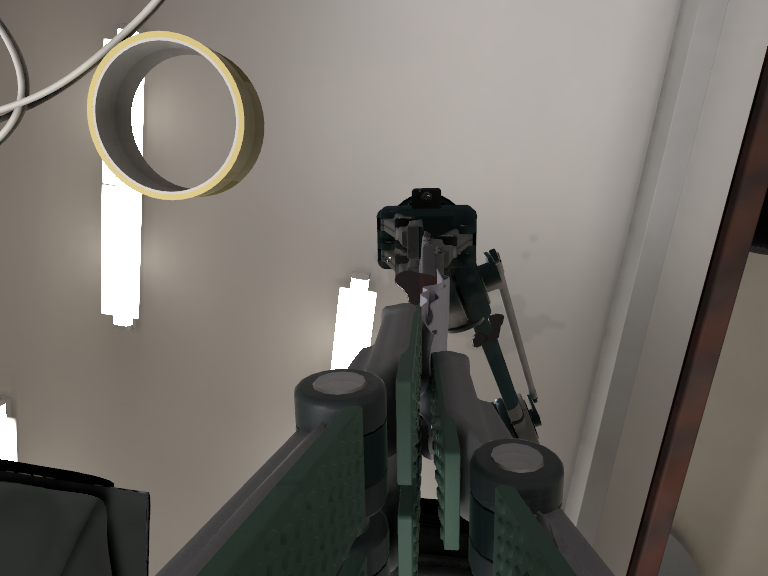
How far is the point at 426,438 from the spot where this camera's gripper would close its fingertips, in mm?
12

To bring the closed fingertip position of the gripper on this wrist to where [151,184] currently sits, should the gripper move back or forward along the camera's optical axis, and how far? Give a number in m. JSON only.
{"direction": "forward", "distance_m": 0.131}

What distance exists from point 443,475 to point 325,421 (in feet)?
0.116

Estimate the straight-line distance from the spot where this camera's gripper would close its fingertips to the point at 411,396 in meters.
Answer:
0.054

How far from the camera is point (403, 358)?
13.3 centimetres

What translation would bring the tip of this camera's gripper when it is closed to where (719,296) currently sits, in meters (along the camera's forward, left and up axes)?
(0.123, -0.169, 0.035)

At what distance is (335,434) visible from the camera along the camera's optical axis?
0.315ft

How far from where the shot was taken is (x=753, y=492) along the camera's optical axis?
1.119 metres

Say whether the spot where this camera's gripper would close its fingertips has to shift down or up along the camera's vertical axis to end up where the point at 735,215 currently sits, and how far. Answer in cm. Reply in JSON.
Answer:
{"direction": "up", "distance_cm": 7.8}

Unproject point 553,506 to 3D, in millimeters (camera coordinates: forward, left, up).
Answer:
(111, -35, -45)

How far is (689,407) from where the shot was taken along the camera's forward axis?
1.012 feet

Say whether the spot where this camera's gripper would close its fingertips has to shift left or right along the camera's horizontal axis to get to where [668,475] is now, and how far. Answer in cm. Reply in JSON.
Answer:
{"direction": "right", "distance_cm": 15.5}

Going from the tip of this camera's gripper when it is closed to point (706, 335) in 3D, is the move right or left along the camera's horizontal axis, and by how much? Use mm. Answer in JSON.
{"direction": "right", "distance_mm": 165}

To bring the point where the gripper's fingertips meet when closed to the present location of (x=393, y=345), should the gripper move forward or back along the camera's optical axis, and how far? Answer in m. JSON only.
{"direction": "back", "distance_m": 0.030}

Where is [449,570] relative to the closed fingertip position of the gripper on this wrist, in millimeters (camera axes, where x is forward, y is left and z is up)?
(140, -24, -123)

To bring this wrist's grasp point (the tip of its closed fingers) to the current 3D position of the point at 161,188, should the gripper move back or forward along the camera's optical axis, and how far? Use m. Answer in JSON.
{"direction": "forward", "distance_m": 0.130}

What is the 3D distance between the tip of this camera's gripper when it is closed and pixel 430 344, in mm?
22

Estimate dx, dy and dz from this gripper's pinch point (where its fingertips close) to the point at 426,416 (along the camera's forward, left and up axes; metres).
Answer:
(0.007, -0.001, -0.003)

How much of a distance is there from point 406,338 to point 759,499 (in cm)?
131.7

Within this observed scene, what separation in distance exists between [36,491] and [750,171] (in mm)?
461
